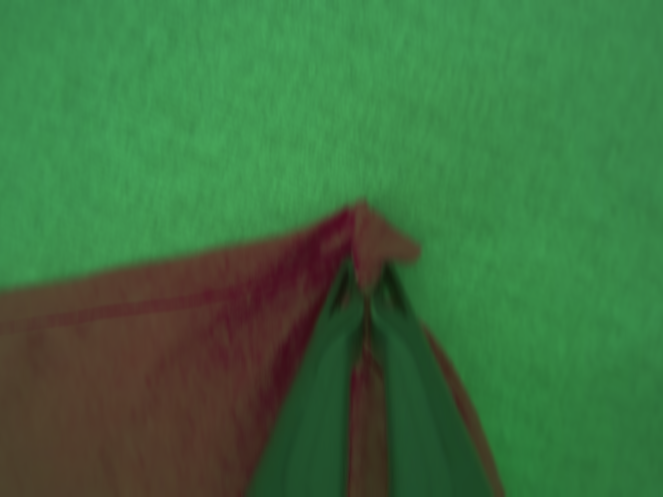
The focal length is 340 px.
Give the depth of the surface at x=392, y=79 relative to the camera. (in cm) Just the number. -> 9.7
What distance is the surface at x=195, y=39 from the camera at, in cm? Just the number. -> 10.5
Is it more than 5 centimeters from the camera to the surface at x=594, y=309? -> yes
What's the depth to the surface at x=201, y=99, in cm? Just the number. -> 10.6
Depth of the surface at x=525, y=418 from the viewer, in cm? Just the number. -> 9.3
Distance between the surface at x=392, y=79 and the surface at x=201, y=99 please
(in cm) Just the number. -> 5.8
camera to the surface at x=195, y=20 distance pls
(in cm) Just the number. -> 10.5
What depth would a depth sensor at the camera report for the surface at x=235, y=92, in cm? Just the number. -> 10.5
